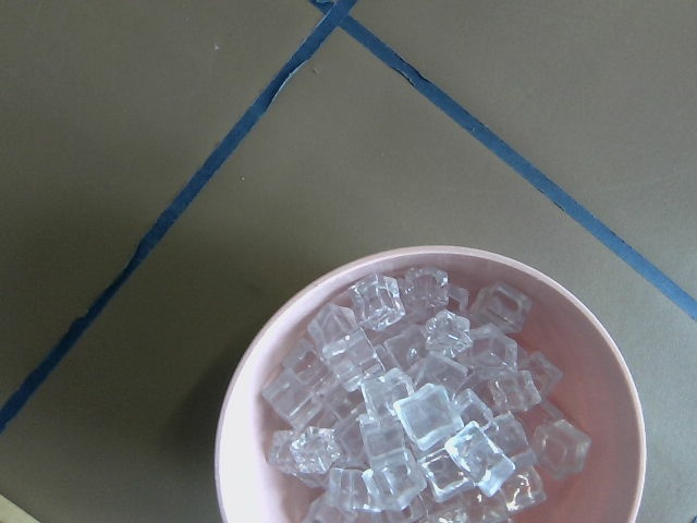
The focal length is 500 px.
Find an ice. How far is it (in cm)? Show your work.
Pixel: (427, 414)
Endpoints: (415, 392), (442, 439)
Span in pixels = √((442 - 415)² + (439 - 392)²) = 54 px
Physical span ≈ 2.7 cm
Distance = focal length · physical span / span in pixels = 500 · 2.7 / 54 = 25.0 cm
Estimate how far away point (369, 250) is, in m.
0.33
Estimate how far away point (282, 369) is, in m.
0.29
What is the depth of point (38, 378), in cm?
32.5
